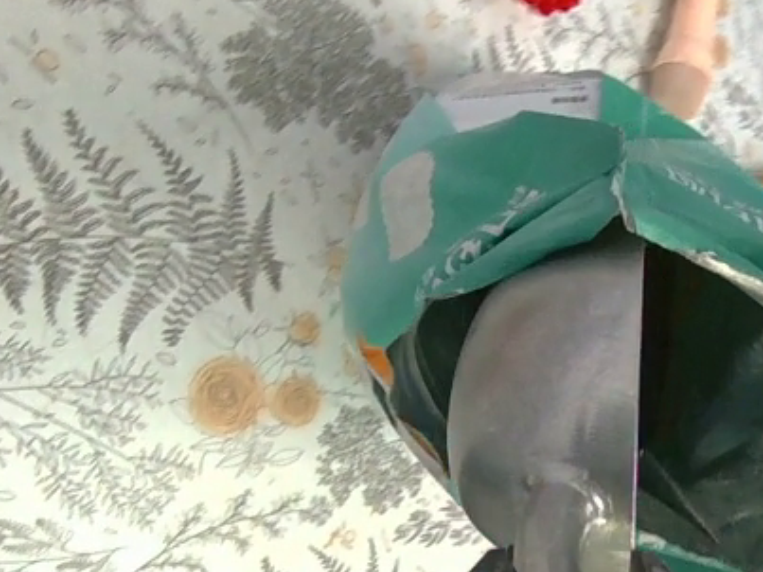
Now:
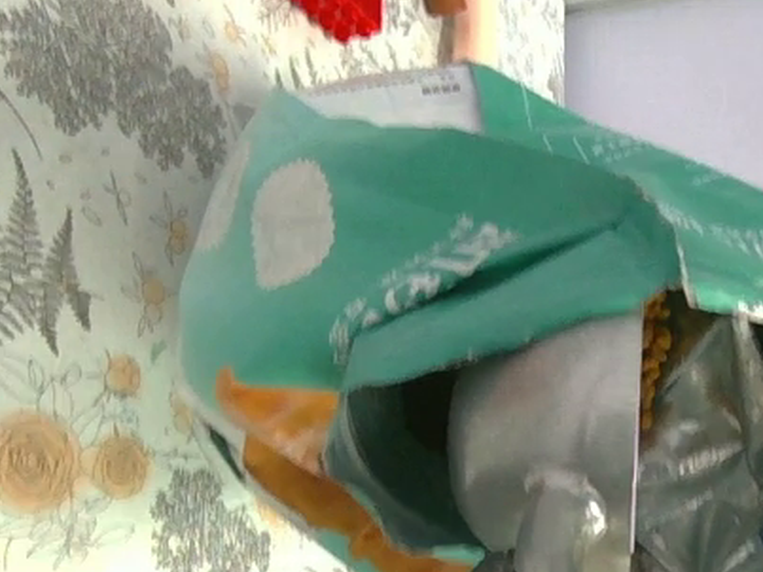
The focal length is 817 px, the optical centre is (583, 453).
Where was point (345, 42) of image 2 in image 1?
[549, 14]
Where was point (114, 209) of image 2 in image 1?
[308, 190]
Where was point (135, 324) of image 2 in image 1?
[317, 286]
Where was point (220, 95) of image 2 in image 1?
[416, 80]
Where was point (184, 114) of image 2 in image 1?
[379, 101]
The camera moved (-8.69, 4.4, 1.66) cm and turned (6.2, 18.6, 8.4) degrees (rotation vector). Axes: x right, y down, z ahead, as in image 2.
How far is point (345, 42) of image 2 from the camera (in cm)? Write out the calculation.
In image 1: (549, 14)
Lens distortion: small
Without the rotation = (549, 14) rotated by (-6.2, -18.6, -8.4) degrees = (218, 122)
Disparity in x = 218 - 345 = -127 px
Pixels from centre = 218 - 583 = -365 px
Depth = (focal length · move right - pixels from centre · move ahead) / disparity = (817 · (-8.69) - (-365) · 1.66) / (-127) = (-7099.73 - (-605.9)) / (-127) = -6493.83 / (-127) = 51.1 cm
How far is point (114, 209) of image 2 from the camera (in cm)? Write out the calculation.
In image 1: (308, 190)
Lens distortion: small
Without the rotation = (308, 190) rotated by (-6.2, -18.6, -8.4) degrees = (-60, 315)
Disparity in x = -60 - 114 = -174 px
Pixels from centre = -60 - 583 = -643 px
Depth = (focal length · move right - pixels from centre · move ahead) / disparity = (817 · (-8.69) - (-643) · 1.66) / (-174) = (-7099.73 - (-1067.38)) / (-174) = -6032.35 / (-174) = 34.7 cm
